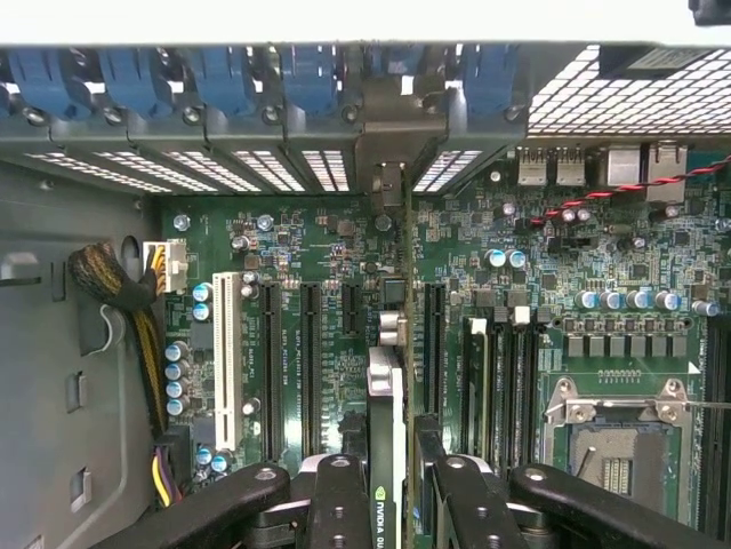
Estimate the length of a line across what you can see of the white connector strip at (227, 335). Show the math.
Physical size ≈ 8.5 cm
Edges: (227, 272), (227, 450)
Apparent size = 450 - 272 = 178 px
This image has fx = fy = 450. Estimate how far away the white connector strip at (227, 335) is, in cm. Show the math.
Distance = focal length · physical size / apparent size = 450 · 8.5 / 178 = 21.5 cm
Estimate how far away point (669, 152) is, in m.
0.193
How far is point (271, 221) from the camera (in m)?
0.224
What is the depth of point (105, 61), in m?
0.099
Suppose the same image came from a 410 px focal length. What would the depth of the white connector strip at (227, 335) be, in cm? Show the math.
Distance = focal length · physical size / apparent size = 410 · 8.5 / 178 = 19.6 cm
